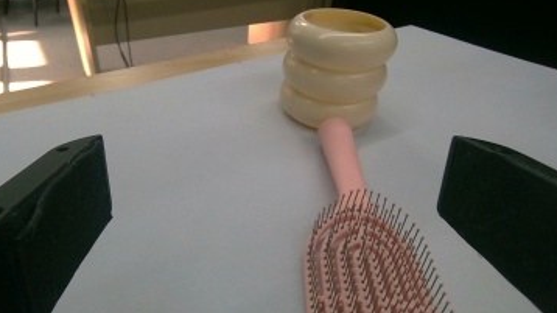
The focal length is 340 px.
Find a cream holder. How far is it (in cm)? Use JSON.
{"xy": [341, 39], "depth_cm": 28.9}
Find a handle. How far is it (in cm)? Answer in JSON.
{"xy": [335, 131], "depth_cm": 29.7}
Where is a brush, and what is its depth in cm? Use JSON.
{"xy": [374, 287], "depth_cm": 19.3}
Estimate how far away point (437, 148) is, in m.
0.33
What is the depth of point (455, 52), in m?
0.53
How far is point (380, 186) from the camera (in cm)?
28.2
